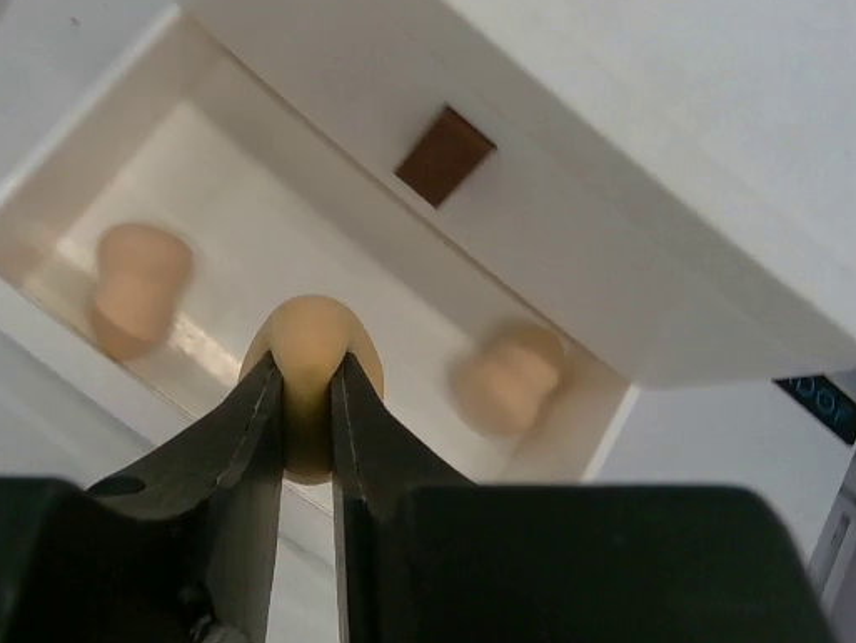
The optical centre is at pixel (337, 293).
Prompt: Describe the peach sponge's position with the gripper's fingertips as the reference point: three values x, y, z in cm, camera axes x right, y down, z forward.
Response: (0.1, -0.8, -1.6)

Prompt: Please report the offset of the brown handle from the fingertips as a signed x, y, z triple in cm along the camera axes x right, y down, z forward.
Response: (4.1, -6.0, 5.7)

